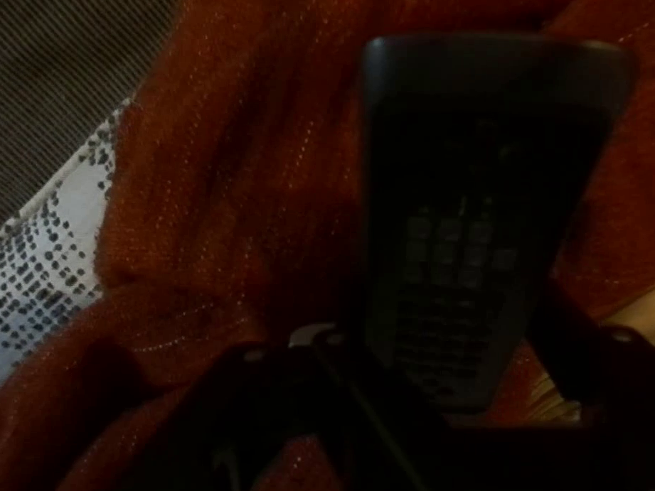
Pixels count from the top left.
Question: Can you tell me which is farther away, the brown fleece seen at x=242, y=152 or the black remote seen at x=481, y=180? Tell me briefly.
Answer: Looks like the brown fleece.

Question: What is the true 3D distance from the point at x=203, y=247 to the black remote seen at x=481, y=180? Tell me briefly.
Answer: About 0.158 m, straight-line.

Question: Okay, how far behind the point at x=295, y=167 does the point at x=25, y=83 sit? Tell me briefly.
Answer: My estimate is 0.179 m.

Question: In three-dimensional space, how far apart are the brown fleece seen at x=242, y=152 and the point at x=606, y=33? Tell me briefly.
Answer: About 0.184 m.

